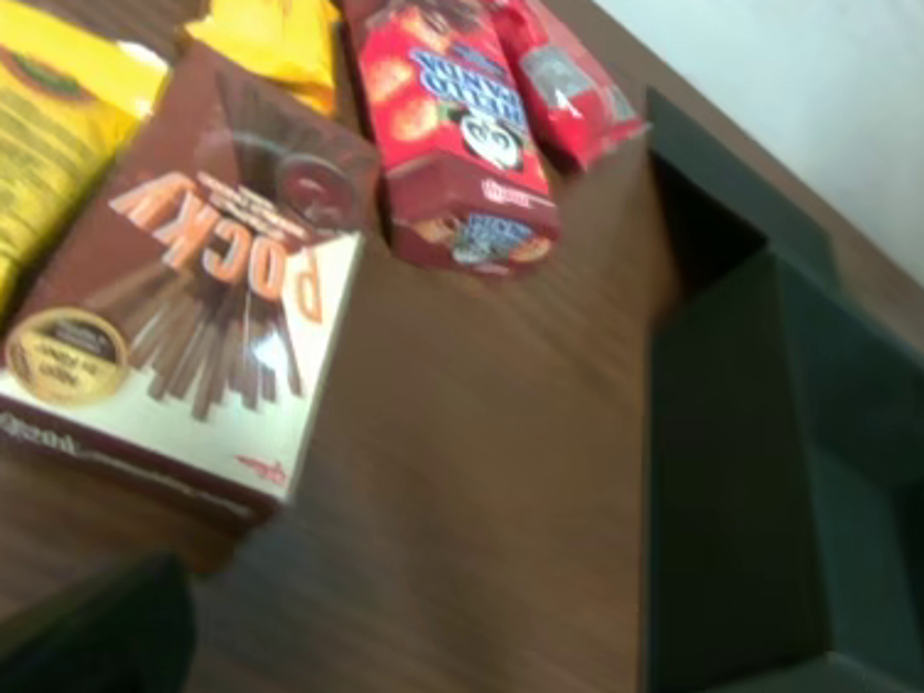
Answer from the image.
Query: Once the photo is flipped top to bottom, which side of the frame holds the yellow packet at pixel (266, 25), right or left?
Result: left
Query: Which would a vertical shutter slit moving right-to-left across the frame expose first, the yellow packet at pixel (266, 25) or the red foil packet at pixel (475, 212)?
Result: the red foil packet
